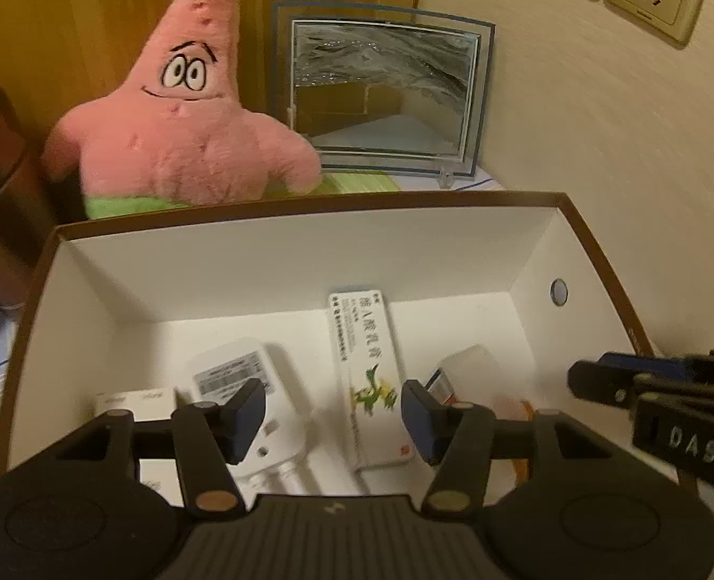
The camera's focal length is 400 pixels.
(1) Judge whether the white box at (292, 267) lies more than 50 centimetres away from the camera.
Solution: No
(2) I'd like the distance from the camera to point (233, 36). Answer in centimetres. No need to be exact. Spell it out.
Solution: Twenty-six centimetres
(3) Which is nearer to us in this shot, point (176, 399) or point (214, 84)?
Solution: Point (176, 399)
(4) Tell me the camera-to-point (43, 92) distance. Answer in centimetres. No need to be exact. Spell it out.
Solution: Twenty-three centimetres
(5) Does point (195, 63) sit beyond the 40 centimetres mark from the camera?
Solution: No
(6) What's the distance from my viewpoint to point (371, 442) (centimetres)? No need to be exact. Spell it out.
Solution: Twenty-three centimetres
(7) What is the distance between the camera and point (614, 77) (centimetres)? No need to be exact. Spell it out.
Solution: Twenty-six centimetres
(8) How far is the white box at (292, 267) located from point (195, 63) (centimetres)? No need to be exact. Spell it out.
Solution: Eighteen centimetres
